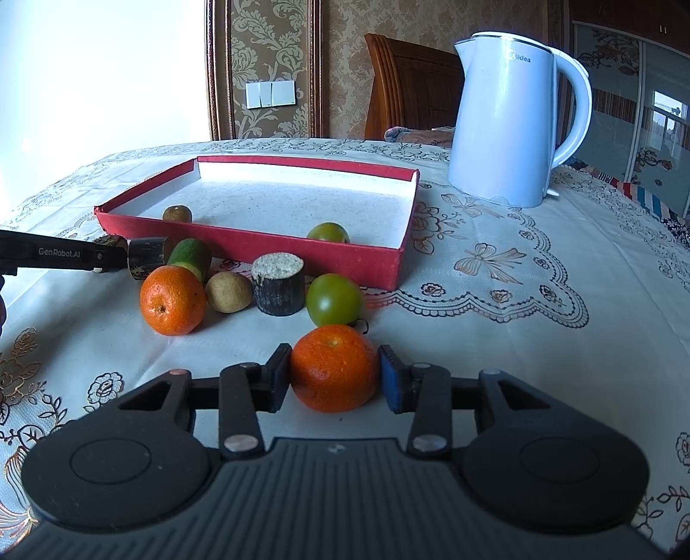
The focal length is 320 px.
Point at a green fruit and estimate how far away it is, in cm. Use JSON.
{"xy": [334, 298], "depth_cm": 17.7}
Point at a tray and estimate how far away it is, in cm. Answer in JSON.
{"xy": [252, 206], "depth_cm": 34.1}
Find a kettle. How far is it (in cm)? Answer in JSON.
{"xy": [504, 154], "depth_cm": 35.0}
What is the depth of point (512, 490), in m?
0.039
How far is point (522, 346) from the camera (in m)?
0.172
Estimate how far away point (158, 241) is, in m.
0.223
